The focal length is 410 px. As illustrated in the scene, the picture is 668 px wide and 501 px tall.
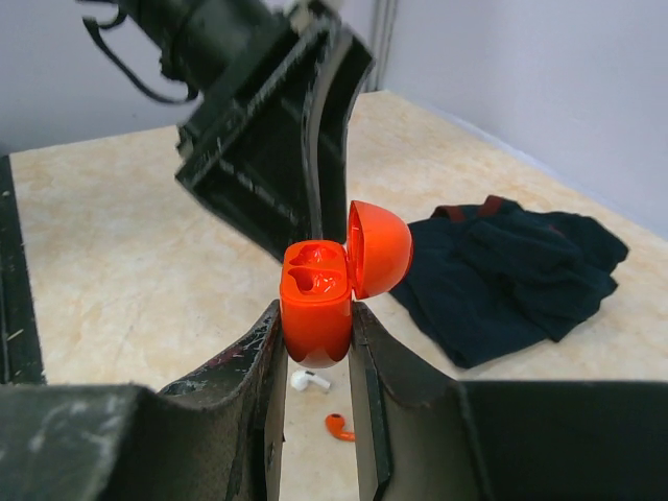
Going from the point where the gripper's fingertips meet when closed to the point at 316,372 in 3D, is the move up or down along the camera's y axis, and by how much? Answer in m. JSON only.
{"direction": "down", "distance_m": 0.081}

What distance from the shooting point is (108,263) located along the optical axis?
0.429 meters

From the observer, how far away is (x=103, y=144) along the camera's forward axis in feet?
2.040

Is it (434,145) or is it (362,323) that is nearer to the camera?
(362,323)

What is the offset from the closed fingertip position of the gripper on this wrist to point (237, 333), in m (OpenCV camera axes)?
(-0.085, 0.053, 0.226)

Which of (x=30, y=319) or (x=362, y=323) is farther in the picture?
(x=30, y=319)

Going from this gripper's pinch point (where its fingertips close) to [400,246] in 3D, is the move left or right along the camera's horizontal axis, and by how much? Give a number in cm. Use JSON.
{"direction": "right", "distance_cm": 2.2}

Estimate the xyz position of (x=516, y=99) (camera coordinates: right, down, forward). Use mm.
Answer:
(308, -261, 686)

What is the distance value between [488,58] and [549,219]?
39.0 centimetres

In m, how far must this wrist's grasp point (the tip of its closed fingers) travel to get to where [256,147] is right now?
0.085

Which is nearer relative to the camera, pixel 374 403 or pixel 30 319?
pixel 374 403

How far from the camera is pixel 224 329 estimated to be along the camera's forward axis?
1.236 ft

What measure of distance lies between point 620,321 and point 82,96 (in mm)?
811

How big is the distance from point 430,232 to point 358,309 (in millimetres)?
318

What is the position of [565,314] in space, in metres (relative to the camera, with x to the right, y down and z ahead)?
(0.217, 0.057, 0.381)

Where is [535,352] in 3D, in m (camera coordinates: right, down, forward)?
(0.191, 0.093, 0.383)

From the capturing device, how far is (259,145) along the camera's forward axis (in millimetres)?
187

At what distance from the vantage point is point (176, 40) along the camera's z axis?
196 mm

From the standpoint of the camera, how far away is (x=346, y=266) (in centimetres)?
12.2

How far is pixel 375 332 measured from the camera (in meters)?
0.112

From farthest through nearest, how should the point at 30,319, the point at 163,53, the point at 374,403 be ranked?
the point at 30,319, the point at 163,53, the point at 374,403

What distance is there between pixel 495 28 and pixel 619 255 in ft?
1.521

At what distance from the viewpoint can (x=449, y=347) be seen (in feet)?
1.173

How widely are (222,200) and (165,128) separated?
561mm

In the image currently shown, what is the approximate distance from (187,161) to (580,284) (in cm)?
35.5

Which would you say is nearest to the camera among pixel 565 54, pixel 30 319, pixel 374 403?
pixel 374 403

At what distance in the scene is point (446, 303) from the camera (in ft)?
1.226
